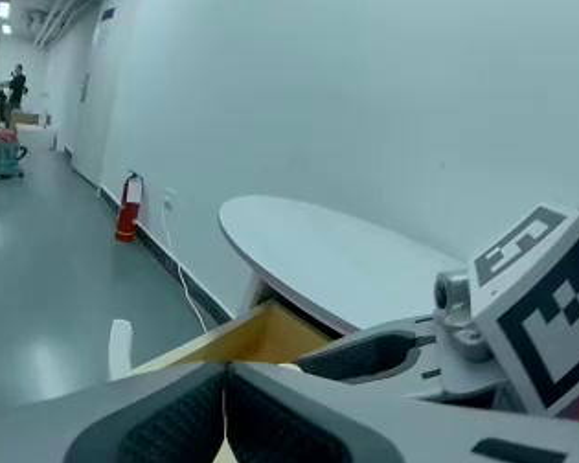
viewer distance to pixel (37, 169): 2.32 m
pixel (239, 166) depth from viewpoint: 1.21 m
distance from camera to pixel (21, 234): 1.25 m
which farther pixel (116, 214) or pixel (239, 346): pixel (116, 214)
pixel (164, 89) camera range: 1.56 m
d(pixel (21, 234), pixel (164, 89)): 1.35 m
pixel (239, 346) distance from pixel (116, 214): 2.18 m
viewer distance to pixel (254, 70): 1.13 m
